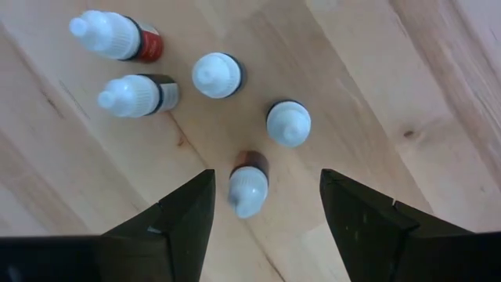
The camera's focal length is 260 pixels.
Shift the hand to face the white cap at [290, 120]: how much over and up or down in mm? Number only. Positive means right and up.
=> [+4, +30]
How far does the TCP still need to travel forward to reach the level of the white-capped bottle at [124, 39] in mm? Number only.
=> 10
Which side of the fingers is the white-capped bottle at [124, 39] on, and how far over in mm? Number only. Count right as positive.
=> -59
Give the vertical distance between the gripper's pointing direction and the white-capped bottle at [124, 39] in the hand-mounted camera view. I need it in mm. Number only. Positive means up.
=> +58
